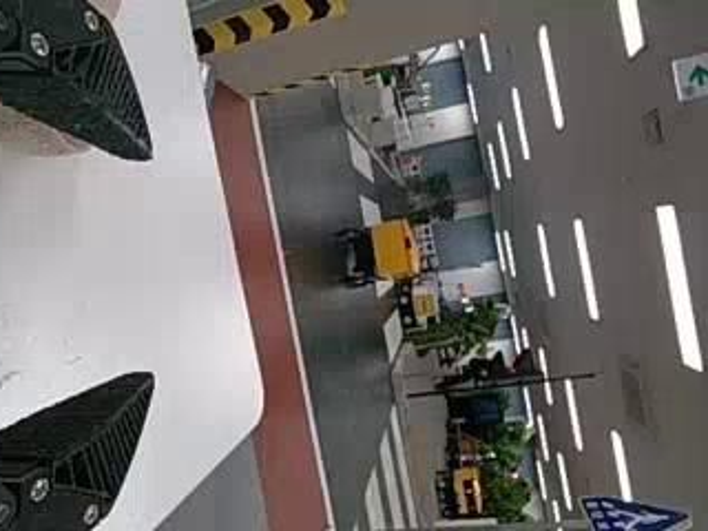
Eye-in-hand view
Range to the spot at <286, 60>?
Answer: Approx. 2.54 meters
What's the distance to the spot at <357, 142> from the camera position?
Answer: Approx. 7.48 meters
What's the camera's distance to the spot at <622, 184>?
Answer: Approx. 4.46 meters
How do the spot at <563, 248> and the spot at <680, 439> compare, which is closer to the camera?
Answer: The spot at <680, 439>
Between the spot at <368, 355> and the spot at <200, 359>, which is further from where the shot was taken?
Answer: The spot at <368, 355>
